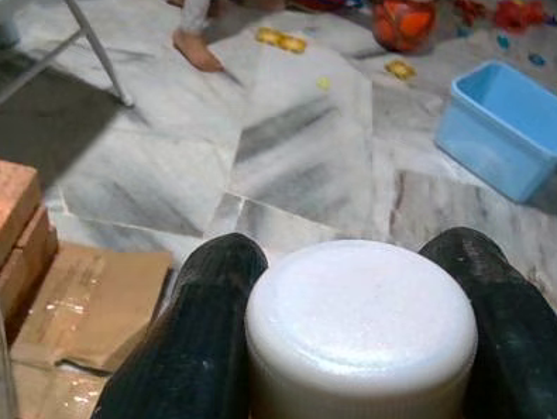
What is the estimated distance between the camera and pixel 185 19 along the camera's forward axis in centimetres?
143.7

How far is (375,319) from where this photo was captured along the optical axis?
0.06 m

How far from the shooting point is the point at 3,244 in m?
0.80

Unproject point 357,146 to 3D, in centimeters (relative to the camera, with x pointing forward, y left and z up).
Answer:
(134.9, -18.8, 14.9)

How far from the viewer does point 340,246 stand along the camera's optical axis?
0.258ft

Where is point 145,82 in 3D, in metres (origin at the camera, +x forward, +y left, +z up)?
(1.348, 0.308, 0.295)

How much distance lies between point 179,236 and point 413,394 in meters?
1.03

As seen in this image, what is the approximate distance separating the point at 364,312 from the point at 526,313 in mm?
20

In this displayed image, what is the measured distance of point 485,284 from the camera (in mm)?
74

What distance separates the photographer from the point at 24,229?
2.823 feet

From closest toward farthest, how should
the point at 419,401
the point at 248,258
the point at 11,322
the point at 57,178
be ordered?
the point at 419,401 < the point at 248,258 < the point at 11,322 < the point at 57,178

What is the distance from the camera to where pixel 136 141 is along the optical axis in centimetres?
121.0

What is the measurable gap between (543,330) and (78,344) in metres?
0.91

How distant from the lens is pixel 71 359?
2.853ft

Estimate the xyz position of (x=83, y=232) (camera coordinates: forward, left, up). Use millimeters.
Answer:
(1034, 349, -41)

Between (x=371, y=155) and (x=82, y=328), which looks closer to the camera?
(x=82, y=328)

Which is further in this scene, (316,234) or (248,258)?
(316,234)

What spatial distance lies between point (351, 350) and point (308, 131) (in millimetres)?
1304

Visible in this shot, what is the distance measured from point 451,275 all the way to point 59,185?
43.61 inches

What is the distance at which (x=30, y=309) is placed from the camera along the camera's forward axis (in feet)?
2.98

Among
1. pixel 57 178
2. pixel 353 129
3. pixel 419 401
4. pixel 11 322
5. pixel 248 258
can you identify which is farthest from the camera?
pixel 353 129

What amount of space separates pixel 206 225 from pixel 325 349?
104.8cm

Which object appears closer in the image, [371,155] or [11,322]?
[11,322]
